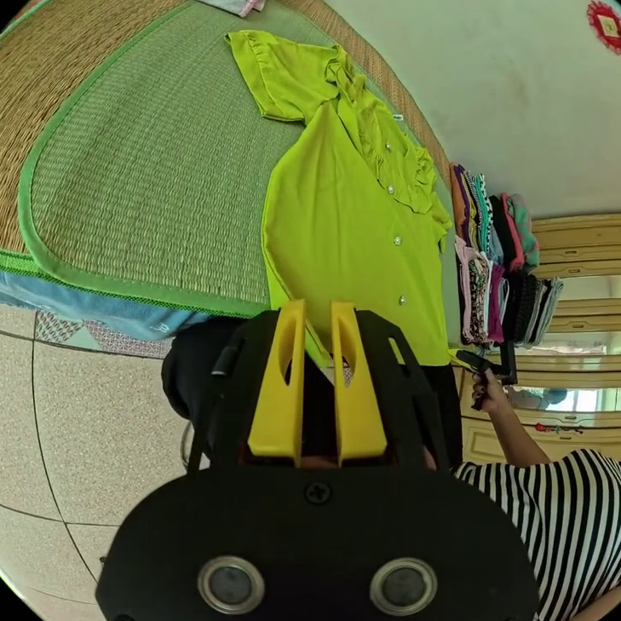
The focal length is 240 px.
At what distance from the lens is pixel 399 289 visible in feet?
1.63

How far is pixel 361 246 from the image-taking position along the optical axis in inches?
15.82

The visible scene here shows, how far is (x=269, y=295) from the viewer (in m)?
0.27

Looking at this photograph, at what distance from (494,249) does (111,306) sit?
1.62m

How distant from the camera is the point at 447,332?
752mm

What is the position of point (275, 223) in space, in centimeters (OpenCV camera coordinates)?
(-4.3, -10.5, 27.7)

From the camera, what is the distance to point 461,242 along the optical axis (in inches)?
36.40

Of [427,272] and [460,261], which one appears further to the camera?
[460,261]

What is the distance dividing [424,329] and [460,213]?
0.71m

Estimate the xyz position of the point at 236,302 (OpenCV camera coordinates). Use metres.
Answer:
(-0.077, -0.008, 0.242)

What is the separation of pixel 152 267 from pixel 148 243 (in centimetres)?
2.3

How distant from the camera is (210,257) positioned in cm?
22.5

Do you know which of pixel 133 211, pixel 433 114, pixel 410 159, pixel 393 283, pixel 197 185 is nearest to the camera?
pixel 133 211

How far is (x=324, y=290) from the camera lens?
33.2 cm

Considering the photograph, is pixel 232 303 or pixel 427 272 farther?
pixel 427 272

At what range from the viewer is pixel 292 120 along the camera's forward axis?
0.30 metres

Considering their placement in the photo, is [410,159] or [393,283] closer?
[393,283]

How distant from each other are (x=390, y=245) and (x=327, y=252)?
0.666 ft

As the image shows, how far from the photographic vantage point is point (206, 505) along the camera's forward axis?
4.2 cm

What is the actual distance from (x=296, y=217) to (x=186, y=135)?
0.556ft

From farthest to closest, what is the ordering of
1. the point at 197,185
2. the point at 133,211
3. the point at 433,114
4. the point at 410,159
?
the point at 433,114
the point at 410,159
the point at 197,185
the point at 133,211

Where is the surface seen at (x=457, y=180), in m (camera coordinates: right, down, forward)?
(0.733, -0.659, 0.954)

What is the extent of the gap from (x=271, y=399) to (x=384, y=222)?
1.560 feet
